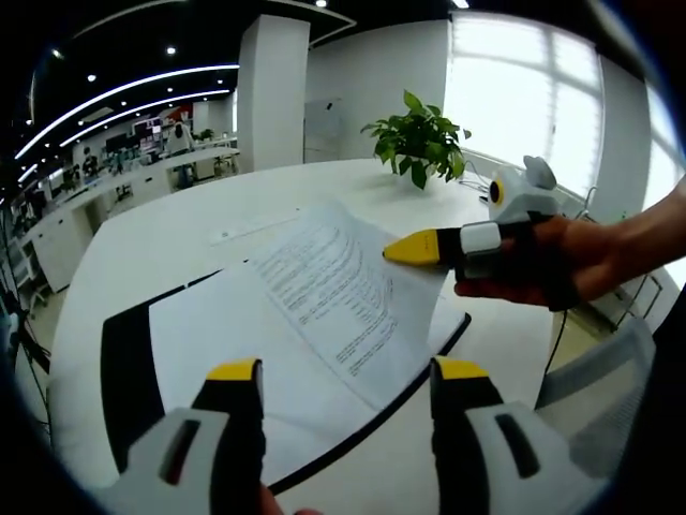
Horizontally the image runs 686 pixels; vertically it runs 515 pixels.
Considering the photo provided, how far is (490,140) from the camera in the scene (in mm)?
1690

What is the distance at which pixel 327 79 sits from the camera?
2.630 metres

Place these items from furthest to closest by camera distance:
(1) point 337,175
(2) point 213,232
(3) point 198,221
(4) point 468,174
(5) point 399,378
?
(4) point 468,174 > (1) point 337,175 > (3) point 198,221 > (2) point 213,232 > (5) point 399,378

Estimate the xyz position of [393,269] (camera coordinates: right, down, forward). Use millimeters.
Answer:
(44, 11, 203)

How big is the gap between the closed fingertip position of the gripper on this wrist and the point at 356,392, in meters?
0.098

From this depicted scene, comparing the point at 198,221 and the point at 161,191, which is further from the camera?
the point at 161,191

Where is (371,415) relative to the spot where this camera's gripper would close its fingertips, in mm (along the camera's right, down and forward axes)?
(19, 82, 50)

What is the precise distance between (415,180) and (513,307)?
0.559m

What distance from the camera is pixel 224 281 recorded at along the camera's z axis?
1.009 feet

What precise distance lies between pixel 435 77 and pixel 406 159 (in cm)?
202.6

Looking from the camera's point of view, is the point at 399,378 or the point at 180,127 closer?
the point at 399,378

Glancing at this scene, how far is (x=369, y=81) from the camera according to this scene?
7.362ft

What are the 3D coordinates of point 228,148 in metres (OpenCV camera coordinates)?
(-1.397, -1.303, 2.216)

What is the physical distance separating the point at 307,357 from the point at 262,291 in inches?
4.89

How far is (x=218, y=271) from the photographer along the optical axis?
1.101ft

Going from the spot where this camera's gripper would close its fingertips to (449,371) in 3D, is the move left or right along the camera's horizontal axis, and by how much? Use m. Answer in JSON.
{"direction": "right", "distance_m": 0.044}

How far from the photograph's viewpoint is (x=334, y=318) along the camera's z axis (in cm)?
26.3

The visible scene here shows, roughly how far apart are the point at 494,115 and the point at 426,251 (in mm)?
2399

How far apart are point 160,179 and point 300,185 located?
175.2 cm

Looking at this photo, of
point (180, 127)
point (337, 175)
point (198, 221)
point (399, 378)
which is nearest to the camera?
point (399, 378)

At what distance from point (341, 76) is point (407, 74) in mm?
1074

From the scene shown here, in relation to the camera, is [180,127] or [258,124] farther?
[180,127]

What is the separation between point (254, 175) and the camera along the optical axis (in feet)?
2.988

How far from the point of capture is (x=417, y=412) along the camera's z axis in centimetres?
17.5

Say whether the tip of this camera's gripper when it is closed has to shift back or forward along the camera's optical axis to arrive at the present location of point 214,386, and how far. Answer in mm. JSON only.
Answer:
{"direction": "back", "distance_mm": 47}

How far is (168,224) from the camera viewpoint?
480mm

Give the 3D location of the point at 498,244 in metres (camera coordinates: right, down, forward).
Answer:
(0.114, -0.010, 0.140)
